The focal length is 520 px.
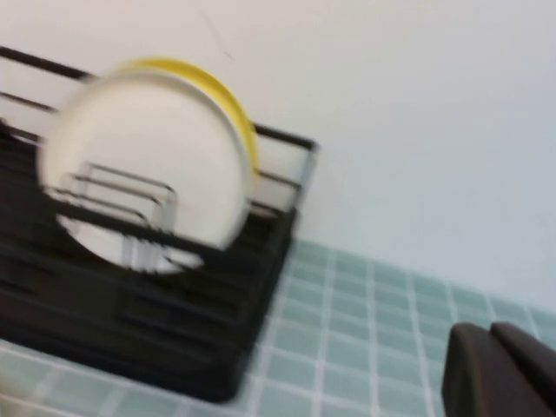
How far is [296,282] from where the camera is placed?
57.1 cm

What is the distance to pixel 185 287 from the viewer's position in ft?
1.572

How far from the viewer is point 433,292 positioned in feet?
2.032

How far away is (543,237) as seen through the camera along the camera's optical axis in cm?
60.1

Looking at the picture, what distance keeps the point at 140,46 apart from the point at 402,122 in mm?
301

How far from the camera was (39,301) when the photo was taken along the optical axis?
40.6 cm

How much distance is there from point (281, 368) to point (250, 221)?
210 mm

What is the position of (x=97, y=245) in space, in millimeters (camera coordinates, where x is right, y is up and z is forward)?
(-150, -27, 456)

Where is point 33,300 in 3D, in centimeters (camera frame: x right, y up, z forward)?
(-18.3, -6.6, 40.7)

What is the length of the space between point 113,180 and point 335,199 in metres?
0.267

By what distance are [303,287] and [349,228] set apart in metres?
0.114

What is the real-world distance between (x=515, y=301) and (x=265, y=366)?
35.9 cm

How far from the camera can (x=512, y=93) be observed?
53.8cm

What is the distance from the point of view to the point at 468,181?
0.586 meters

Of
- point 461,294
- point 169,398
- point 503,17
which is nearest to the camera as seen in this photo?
point 169,398

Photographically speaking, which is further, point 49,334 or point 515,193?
point 515,193

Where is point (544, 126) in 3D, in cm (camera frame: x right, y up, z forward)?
(28.2, 9.1, 54.6)

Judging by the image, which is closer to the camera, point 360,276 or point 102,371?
point 102,371

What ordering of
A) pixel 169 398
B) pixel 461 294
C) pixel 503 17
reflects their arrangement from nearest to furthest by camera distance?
1. pixel 169 398
2. pixel 503 17
3. pixel 461 294

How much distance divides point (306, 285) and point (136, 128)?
0.801ft

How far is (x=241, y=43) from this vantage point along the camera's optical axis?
56.5cm

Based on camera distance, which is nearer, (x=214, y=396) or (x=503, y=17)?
(x=214, y=396)

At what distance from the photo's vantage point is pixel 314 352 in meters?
0.479
